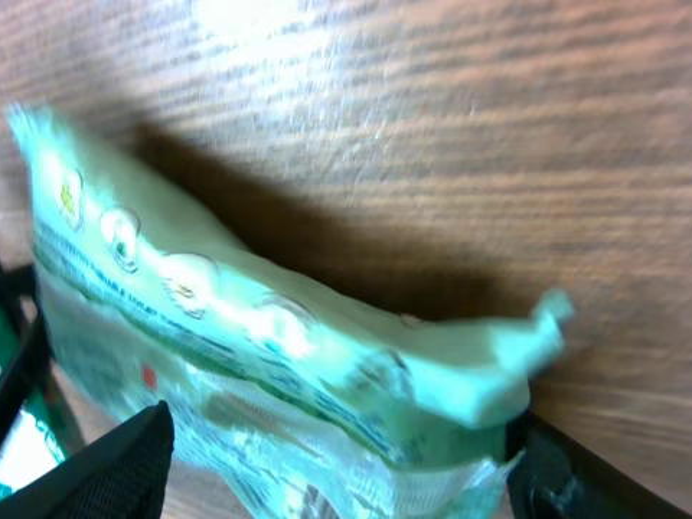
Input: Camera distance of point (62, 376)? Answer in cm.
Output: About 18.2 centimetres.
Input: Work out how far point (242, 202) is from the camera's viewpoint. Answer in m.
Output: Approximately 0.109 metres.
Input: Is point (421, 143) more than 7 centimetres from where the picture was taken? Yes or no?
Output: yes
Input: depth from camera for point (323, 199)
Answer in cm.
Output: Estimated at 9.8 centimetres.
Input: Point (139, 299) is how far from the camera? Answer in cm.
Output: About 9.9 centimetres from the camera.
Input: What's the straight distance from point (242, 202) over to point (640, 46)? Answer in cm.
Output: The distance is about 8.0 centimetres.
